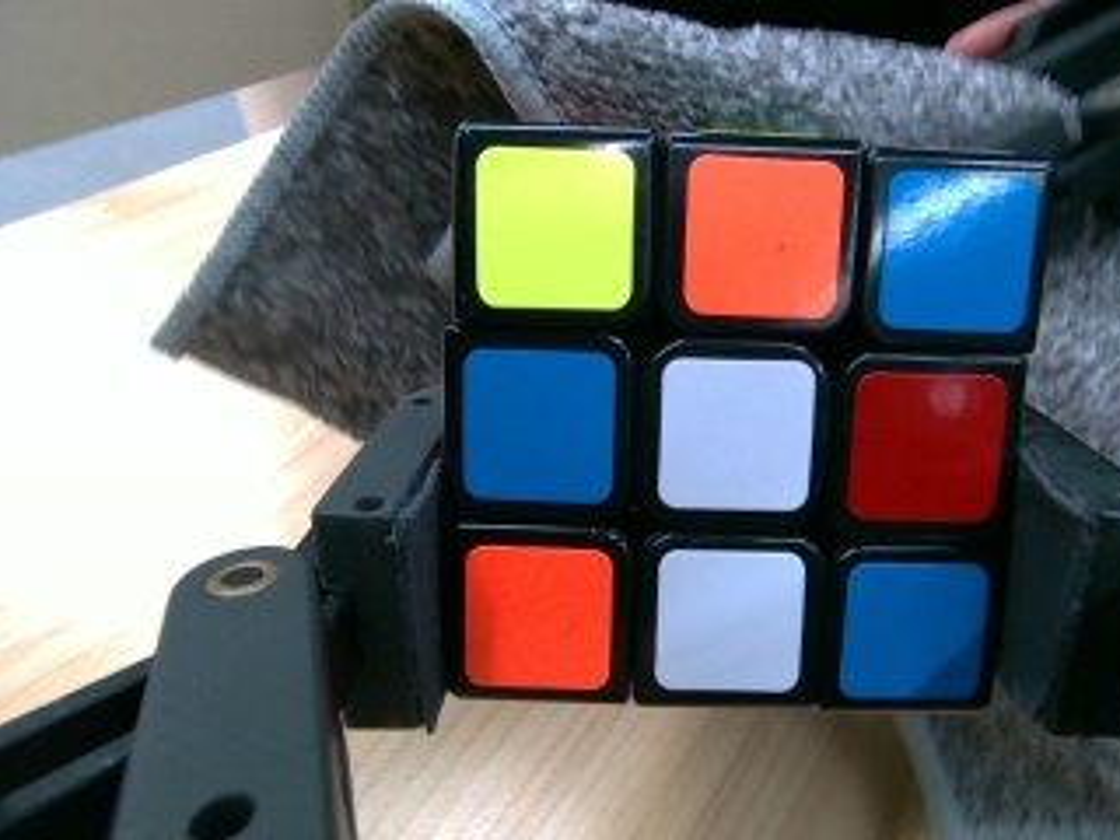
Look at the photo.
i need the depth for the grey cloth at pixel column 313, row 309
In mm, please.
143mm
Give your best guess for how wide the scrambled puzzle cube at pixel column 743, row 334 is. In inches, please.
2.4in
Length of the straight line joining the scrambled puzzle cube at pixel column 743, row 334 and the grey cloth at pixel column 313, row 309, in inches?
3.8in
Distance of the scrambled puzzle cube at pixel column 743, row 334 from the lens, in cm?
7.9cm
